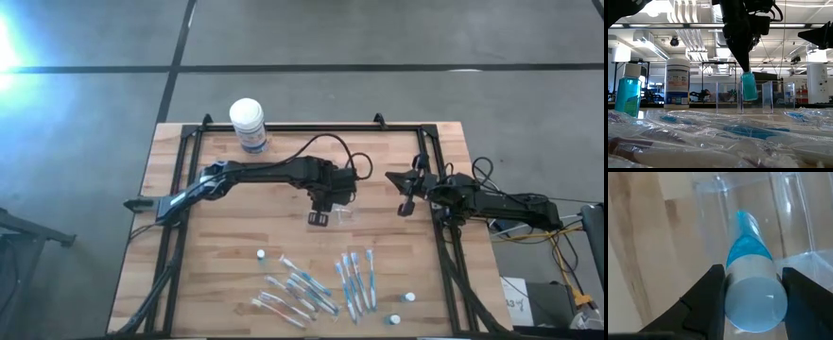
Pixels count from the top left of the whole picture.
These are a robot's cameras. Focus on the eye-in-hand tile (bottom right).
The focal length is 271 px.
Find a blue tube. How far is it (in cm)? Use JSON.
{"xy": [750, 278], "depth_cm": 8.9}
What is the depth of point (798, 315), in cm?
8.1
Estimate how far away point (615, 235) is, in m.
0.24
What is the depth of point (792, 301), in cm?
8.6
